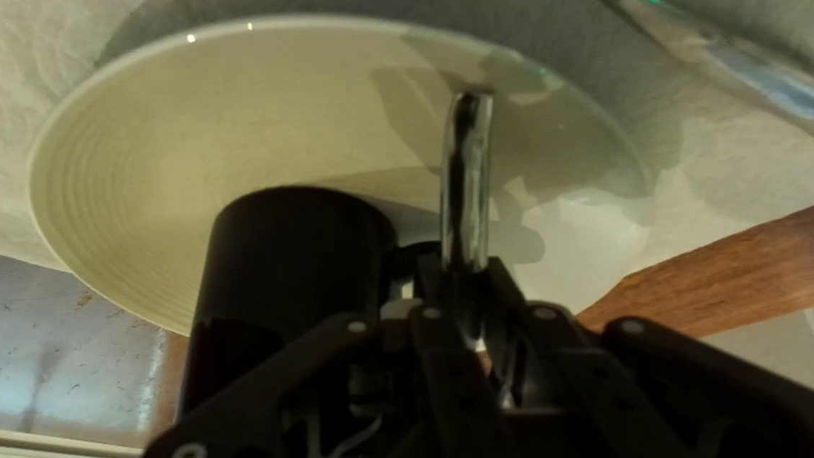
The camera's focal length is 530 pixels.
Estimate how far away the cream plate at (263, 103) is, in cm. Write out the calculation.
Real size ≈ 17.9 cm
Edge pixels: (29, 186), (633, 152)
Apparent size = √((633 − 29)² + (186 − 152)²) = 605 px
Distance = focal length × real size / apparent size = 530 × 17.9 / 605 = 15.7 cm
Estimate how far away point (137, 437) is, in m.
0.61
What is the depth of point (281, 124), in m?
0.17
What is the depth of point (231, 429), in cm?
8.9
